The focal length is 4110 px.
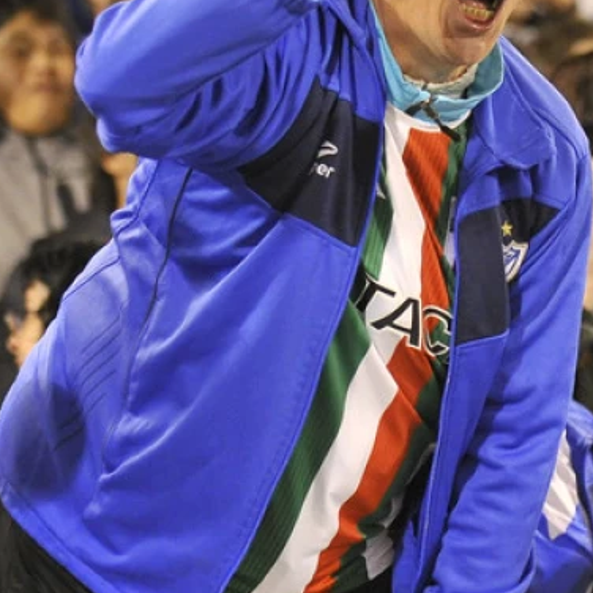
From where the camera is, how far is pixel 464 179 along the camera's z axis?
494cm

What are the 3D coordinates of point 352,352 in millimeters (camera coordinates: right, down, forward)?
(65, 65, 4779)

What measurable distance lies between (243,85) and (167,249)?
0.36 meters

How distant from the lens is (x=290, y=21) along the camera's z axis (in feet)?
13.9

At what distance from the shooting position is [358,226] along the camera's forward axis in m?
4.71

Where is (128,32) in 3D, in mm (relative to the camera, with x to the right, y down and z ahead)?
(-174, -273, 4244)

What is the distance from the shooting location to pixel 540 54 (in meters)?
10.3

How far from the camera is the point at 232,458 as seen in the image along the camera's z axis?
4.70 meters

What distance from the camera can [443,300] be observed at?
4.91m

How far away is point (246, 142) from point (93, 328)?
1.51 feet

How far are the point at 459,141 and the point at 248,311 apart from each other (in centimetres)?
45

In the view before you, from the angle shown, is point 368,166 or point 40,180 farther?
point 40,180

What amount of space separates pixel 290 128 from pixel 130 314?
1.10 ft

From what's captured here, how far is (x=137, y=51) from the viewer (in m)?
4.21

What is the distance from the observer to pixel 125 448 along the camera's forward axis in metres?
4.82

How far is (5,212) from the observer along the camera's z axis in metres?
9.80

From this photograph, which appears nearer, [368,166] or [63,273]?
[368,166]

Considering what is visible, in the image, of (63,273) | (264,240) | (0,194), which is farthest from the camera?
(0,194)

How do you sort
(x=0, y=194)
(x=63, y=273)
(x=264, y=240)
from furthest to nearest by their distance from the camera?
(x=0, y=194)
(x=63, y=273)
(x=264, y=240)

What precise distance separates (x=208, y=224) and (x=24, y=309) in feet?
10.3

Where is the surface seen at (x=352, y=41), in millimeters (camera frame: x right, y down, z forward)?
(66, -300, 4839)

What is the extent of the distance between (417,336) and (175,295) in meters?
0.31
